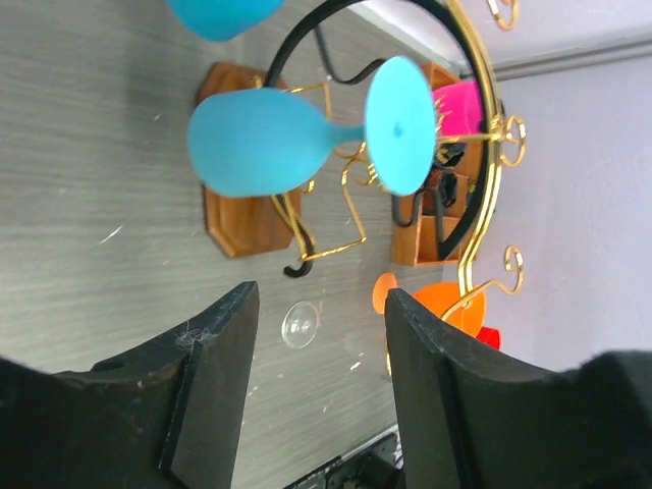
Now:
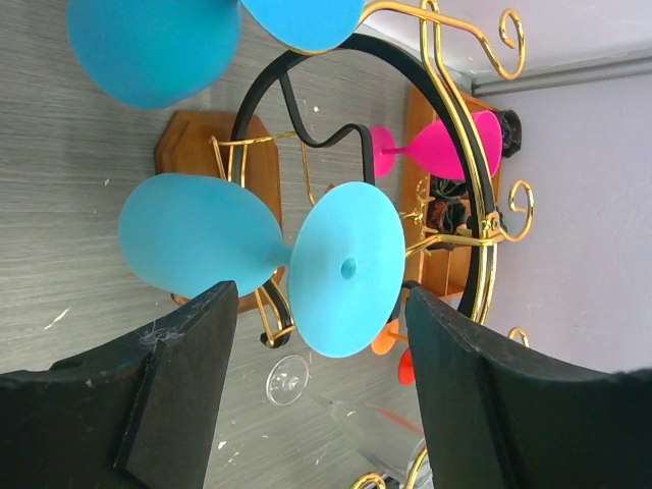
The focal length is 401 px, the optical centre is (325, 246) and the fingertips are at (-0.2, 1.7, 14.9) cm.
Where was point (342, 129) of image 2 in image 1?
[369, 67]
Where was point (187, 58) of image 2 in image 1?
out of view
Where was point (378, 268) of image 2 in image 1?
[418, 132]
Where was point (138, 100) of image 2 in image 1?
[204, 25]
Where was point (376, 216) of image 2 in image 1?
[418, 92]
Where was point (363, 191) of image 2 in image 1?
[407, 69]
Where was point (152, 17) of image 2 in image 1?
out of view
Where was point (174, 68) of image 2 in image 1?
out of view
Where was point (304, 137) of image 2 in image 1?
[335, 75]
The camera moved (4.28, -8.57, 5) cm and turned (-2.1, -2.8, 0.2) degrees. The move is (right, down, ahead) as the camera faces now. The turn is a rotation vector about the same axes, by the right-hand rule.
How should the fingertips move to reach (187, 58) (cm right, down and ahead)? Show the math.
Match in image 1: out of view, so can't triangulate
Depth ≈ 21.0 cm
Right of the camera = (x - centre x) · depth / focal length = (187 - 325) · 21.0 / 401 = -7.2 cm
Down from the camera = (y - centre y) · depth / focal length = (58 - 246) · 21.0 / 401 = -9.8 cm
From the fingertips = (right, down, depth) - fingertips = (-7.2, -9.8, 21.0) - (-0.2, 1.7, 14.9) = (-7.0, -11.5, 6.1) cm
Between the fingers? no
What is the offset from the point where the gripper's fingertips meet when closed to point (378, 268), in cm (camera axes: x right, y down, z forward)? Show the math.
Match in image 1: (418, 132)
Lens distortion: small
Corrected for the turn = (418, 132) rotated by (2.1, 2.8, -0.2) degrees = (440, 114)
Disparity in y = 114 - 268 = -154 px
Pixels from centre = 114 - 246 = -132 px
Depth = (focal length · move down - pixels from centre · move ahead) / disparity = (401 · (-8.57) - (-132) · 5) / (-154) = (-3436.57 - (-660)) / (-154) = -2776.57 / (-154) = 18.0 cm
Right of the camera = (x - centre x) · depth / focal length = (378 - 325) · 18.0 / 401 = 2.4 cm
Down from the camera = (y - centre y) · depth / focal length = (268 - 246) · 18.0 / 401 = 1.0 cm
From the fingertips = (right, down, depth) - fingertips = (2.4, 1.0, 18.0) - (-0.2, 1.7, 14.9) = (2.6, -0.7, 3.1) cm
Between the fingers? no
